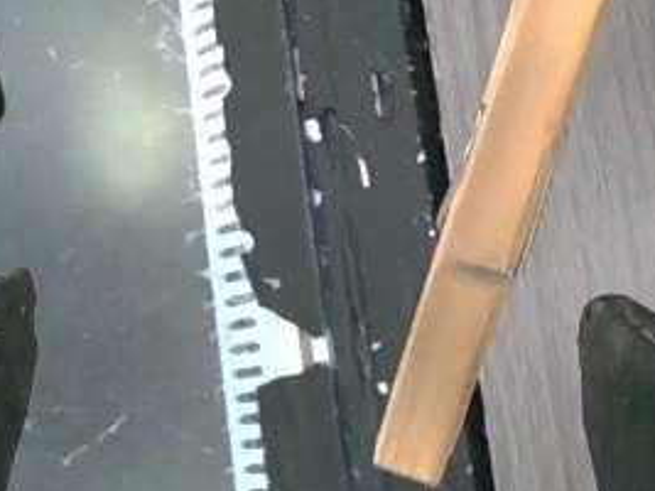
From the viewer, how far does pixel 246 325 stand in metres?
0.48

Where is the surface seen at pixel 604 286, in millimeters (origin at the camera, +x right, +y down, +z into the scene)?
(98, 14, 376)

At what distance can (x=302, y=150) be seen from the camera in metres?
0.47

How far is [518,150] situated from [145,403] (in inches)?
15.58

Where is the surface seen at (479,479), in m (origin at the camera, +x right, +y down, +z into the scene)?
(0.058, 0.089, 0.410)

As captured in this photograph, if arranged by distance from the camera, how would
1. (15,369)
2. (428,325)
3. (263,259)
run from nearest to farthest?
(15,369), (428,325), (263,259)

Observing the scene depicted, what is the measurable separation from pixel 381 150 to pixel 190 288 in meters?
0.13

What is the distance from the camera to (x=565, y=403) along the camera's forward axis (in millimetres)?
386

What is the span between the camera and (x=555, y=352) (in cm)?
38.8

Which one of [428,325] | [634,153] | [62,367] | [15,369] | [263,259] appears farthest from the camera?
[62,367]

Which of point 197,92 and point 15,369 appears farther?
point 197,92

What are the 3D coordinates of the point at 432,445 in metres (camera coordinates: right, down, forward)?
(0.018, 0.033, 0.180)

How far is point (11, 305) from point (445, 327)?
0.228ft

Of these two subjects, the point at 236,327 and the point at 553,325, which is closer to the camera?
the point at 553,325

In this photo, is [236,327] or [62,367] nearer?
[236,327]

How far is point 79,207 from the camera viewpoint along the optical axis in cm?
56.6

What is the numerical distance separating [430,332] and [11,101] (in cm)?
48.8

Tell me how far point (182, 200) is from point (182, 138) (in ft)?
0.10

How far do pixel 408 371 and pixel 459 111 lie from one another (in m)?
0.25

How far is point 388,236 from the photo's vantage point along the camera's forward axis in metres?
0.44

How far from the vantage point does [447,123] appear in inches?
16.49

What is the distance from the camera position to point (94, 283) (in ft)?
1.82

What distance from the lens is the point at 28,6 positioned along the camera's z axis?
1.966ft
